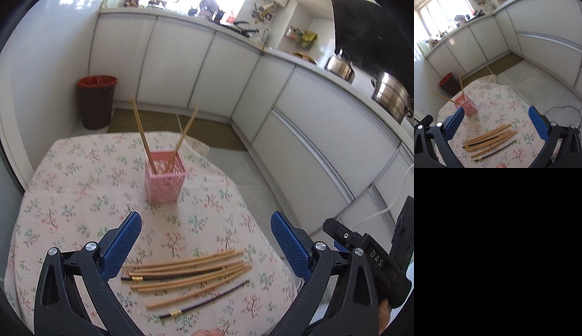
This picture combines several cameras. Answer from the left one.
<question>Which is farther away in this picture, the floral tablecloth located at (x=78, y=194) or the spot at (x=98, y=245)?</question>
<answer>The floral tablecloth located at (x=78, y=194)</answer>
<question>Ranking the pink holder located at (x=165, y=178) and the spot at (x=192, y=55) by distance from the camera, which comes out farther?</question>
<answer>The spot at (x=192, y=55)</answer>
<question>Give the depth of the spot at (x=255, y=299) relative to the camera. (Unit: inches)</question>
<answer>10 inches</answer>
<question>The spot at (x=98, y=120) or the spot at (x=264, y=46), farther from camera?</question>
<answer>The spot at (x=264, y=46)</answer>
<question>camera to the spot at (x=240, y=302) distance pls
(Unit: inches)</question>
<answer>9 inches</answer>
<question>How much distance separates the camera from the spot at (x=188, y=92)? (Unit: inches)</question>
<answer>43 inches</answer>
<question>What distance is there between the spot at (x=264, y=46) and the pink holder located at (x=165, y=178)? (Unit: inches)</question>
<answer>65 inches</answer>
